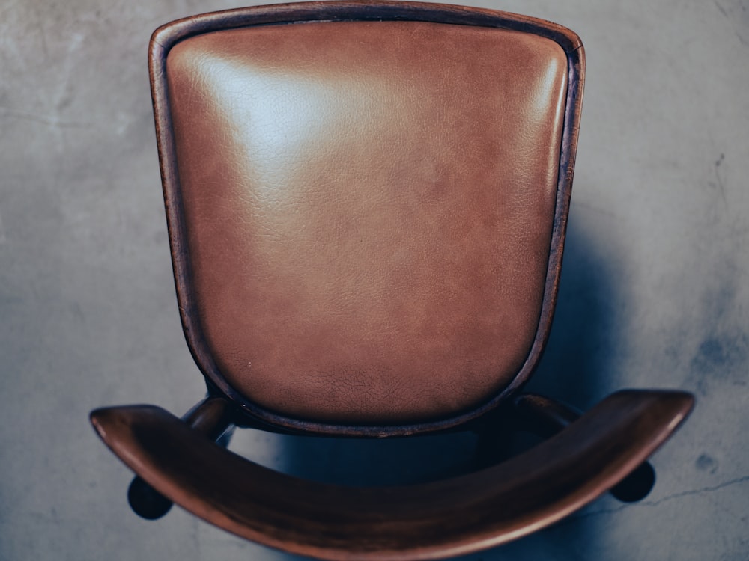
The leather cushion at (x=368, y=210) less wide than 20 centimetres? No
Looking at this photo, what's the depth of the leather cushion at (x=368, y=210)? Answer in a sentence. The leather cushion at (x=368, y=210) has a depth from the camera of 69.8 centimetres.
